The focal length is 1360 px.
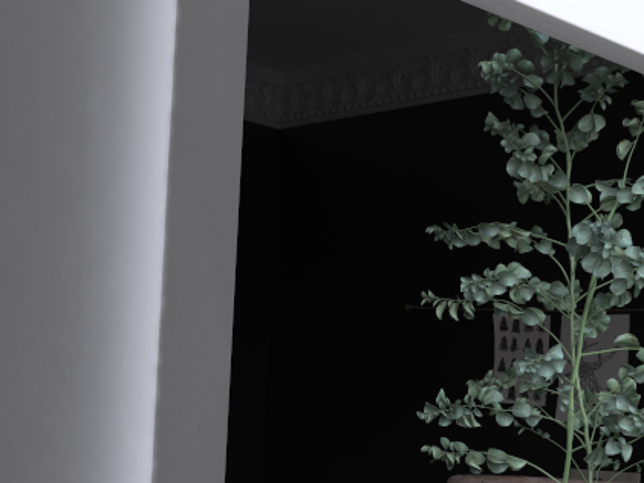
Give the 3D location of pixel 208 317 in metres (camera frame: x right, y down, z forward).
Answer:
(-0.07, 0.05, 0.84)

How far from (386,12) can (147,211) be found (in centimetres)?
790

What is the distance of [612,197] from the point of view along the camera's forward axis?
209 centimetres

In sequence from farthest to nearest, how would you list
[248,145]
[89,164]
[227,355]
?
[248,145] > [89,164] > [227,355]

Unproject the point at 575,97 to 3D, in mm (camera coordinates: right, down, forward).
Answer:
(1530, -865, 8516)

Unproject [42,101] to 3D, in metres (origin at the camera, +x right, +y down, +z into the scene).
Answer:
(-0.21, -0.10, 0.99)

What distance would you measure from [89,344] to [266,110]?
9.21 m

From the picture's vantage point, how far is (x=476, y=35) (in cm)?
896

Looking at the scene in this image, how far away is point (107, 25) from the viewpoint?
95cm

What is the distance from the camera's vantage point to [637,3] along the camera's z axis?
187 cm

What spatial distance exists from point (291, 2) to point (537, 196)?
6386mm

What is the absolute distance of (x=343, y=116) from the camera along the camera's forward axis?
9.79 m

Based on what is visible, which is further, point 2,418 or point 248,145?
point 248,145

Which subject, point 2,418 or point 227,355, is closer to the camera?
point 227,355

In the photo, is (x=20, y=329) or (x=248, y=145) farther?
(x=248, y=145)

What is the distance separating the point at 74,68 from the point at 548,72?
310 inches

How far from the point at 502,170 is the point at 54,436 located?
800 centimetres

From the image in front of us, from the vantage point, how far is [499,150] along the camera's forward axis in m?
8.85

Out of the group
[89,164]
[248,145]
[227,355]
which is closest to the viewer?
[227,355]

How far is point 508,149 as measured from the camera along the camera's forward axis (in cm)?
198

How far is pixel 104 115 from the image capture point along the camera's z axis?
94cm

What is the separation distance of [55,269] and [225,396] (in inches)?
8.0

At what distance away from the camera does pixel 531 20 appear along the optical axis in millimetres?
1746
